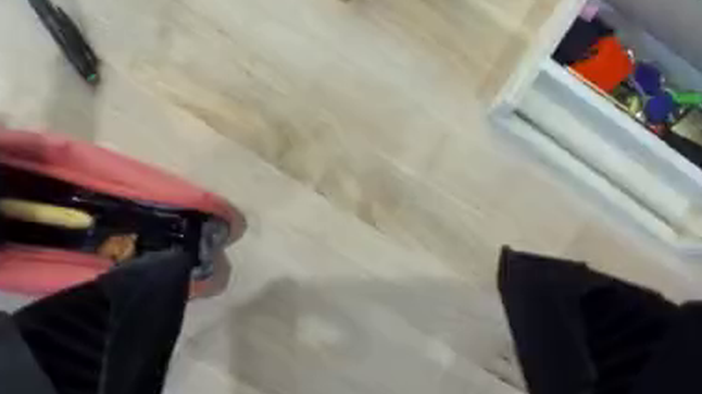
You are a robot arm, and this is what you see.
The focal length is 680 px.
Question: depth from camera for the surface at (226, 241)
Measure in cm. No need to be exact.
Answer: roughly 46 centimetres

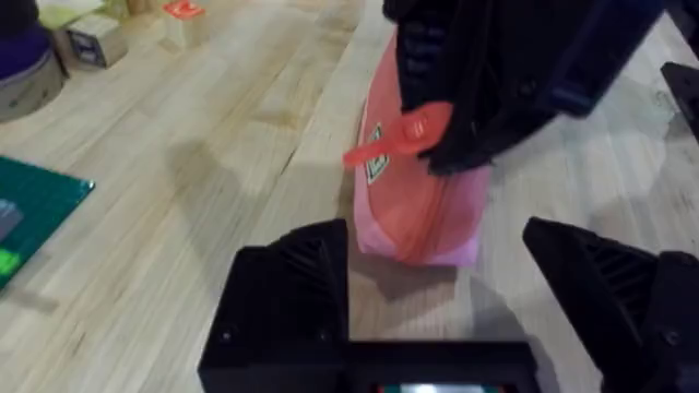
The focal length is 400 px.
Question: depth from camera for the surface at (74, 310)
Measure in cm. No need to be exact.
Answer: roughly 22 centimetres

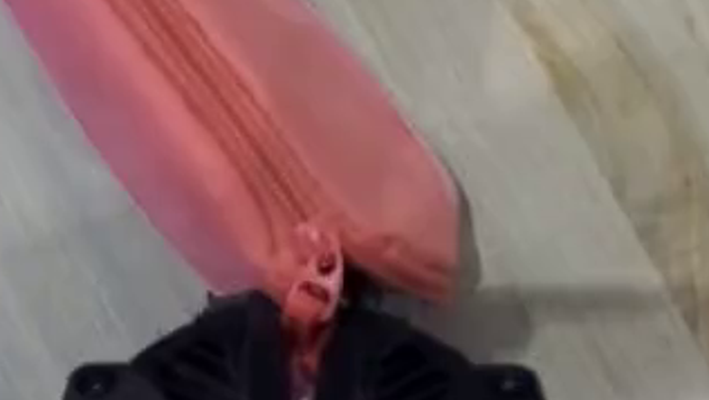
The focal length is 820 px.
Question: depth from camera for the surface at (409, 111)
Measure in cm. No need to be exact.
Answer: roughly 29 centimetres

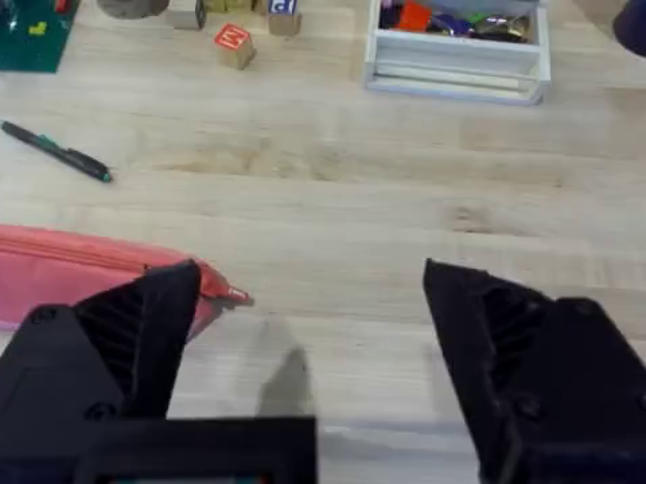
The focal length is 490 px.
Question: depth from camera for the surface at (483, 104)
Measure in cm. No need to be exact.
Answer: roughly 52 centimetres

